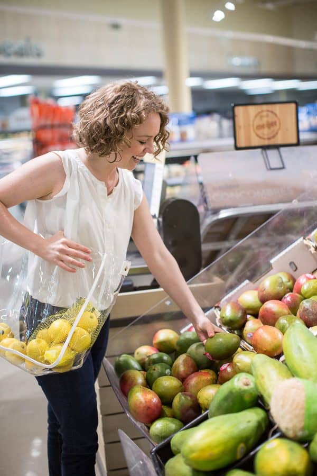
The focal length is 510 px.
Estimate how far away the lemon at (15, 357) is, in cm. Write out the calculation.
Opposite edges: (15, 338), (15, 364)
Physical size ≈ 7.4 cm
Size in pixels = 364 − 338 = 26 px
Distance = focal length × physical size / size in pixels = 510 × 7.4 / 26 = 145.2 cm
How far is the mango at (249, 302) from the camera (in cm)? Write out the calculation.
Opposite edges: (253, 289), (253, 315)
Physical size ≈ 9.6 cm
Size in pixels = 315 − 289 = 26 px
Distance = focal length × physical size / size in pixels = 510 × 9.6 / 26 = 188.3 cm
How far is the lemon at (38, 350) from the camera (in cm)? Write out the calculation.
Opposite edges: (40, 338), (34, 359)
Physical size ≈ 6.0 cm
Size in pixels = √((40 − 34)² + (359 − 338)²) = 22 px
Distance = focal length × physical size / size in pixels = 510 × 6.0 / 22 = 139.1 cm
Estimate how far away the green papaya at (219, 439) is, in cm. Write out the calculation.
Opposite edges: (185, 460), (267, 415)
Physical size ≈ 19.5 cm
Size in pixels = √((267 − 185)² + (460 − 415)²) = 94 px
Distance = focal length × physical size / size in pixels = 510 × 19.5 / 94 = 105.8 cm
